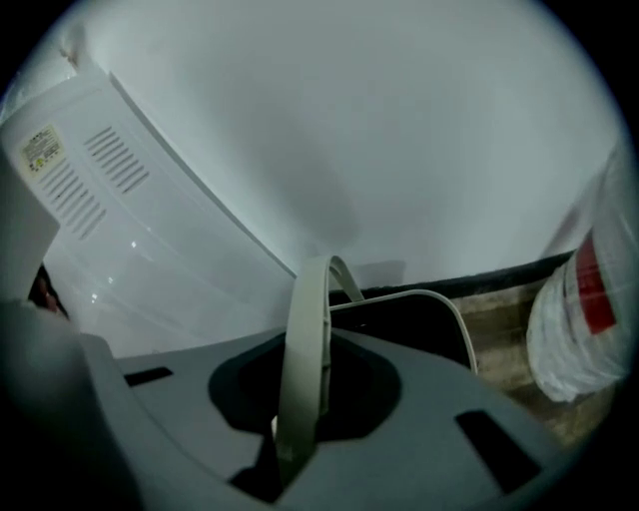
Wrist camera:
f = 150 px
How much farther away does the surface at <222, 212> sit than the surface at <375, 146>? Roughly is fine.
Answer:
11 centimetres
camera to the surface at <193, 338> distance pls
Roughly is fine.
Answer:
17 centimetres
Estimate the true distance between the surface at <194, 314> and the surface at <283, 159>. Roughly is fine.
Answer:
24 centimetres
